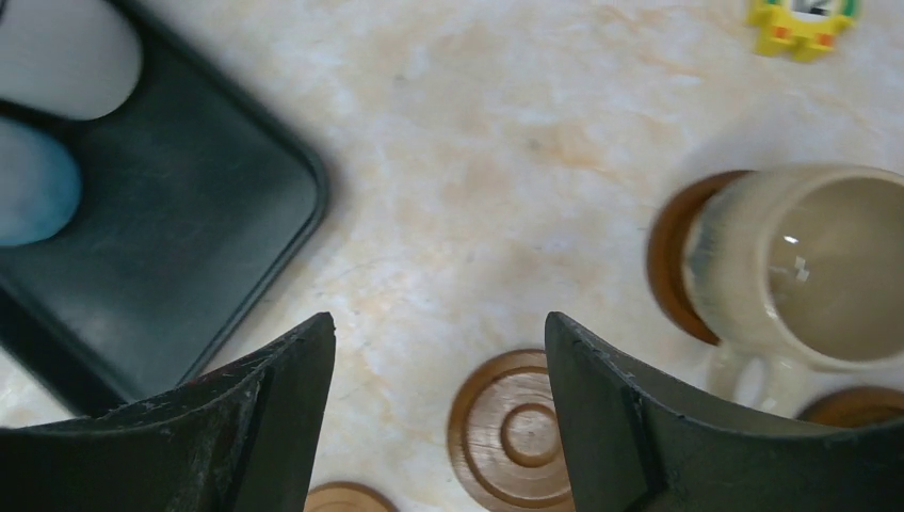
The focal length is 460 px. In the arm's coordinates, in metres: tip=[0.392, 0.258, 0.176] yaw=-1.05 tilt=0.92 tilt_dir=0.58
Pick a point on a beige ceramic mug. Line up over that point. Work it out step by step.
Beige ceramic mug: pixel (792, 272)
Going straight down, the gripper lands at: (461, 302)
Error right in the image ~ 0.197 m
Error up in the image ~ 0.021 m
Image right, in the arm's axes = (cos(yaw), sin(yaw)) = (cos(-1.05), sin(-1.05)) = (0.498, -0.867)
Image up, in the arm's axes = (-sin(yaw), cos(yaw)) = (0.867, 0.498)
Move = error right * image right + error up * image up = 0.197 * (0.498, -0.867) + 0.021 * (0.867, 0.498) = (0.116, -0.160) m
Target = tip + move = (0.392, 0.258) + (0.116, -0.160) = (0.508, 0.098) m
Distance to move = sqrt(0.116**2 + (-0.160)**2) = 0.198 m
Lined up to begin with (within 0.02 m)? 0.198 >= 0.02, so no
